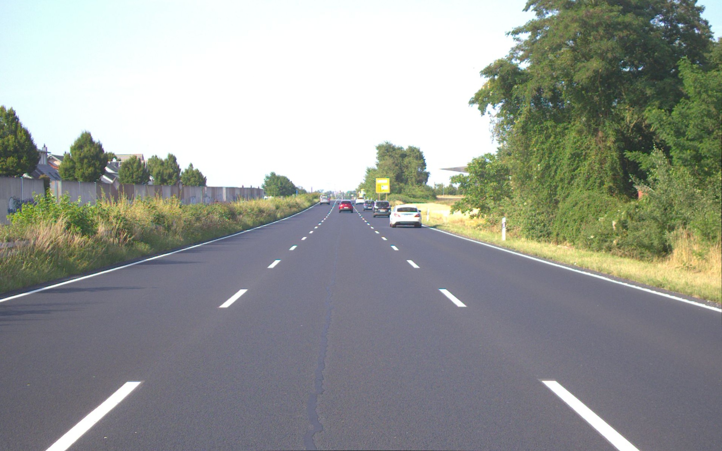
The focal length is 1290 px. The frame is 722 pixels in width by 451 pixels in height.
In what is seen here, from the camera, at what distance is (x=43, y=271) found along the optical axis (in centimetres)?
2426

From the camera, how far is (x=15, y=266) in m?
23.5

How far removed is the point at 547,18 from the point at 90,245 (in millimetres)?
32667

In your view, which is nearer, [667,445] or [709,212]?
[667,445]

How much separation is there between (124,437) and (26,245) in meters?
18.4

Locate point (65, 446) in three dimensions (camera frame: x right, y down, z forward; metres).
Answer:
(-1.83, 1.39, 8.03)

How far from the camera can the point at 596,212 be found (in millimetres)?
52116

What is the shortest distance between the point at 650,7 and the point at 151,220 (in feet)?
78.3

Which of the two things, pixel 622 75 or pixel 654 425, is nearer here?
pixel 654 425

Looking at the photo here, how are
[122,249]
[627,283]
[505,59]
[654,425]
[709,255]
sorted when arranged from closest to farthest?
[654,425] → [627,283] → [122,249] → [709,255] → [505,59]

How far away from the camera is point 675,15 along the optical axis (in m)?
55.8

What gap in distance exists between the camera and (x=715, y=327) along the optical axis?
53.4ft

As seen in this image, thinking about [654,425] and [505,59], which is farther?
[505,59]

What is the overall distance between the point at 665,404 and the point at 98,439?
437 centimetres

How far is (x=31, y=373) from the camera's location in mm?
11628

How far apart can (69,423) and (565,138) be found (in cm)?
4715

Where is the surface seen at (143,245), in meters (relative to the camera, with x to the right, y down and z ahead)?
(-6.26, 0.72, 37.46)

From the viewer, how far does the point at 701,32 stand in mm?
56444

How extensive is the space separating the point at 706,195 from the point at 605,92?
436 inches

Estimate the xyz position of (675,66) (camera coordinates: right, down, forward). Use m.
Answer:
(13.88, -6.72, 56.54)

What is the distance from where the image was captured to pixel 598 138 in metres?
53.9

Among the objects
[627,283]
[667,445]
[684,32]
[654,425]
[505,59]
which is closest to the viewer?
[667,445]

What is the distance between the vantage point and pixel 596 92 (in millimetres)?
54107
